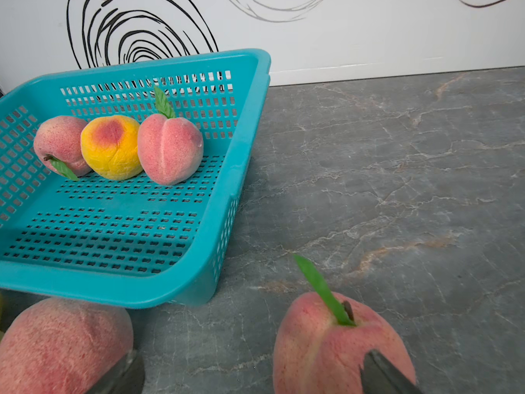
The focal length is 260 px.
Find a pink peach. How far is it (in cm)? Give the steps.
Location: (169, 138)
Opposite edges: (137, 149), (203, 149)
Apparent size = 203 - 137 = 66 px
Physical size ~ 6.8 cm
Distance from the camera = focal length * physical size / apparent size = 260 * 6.8 / 66 = 26.8 cm
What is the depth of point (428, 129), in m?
0.308
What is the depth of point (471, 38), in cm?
37.7
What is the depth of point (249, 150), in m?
0.174
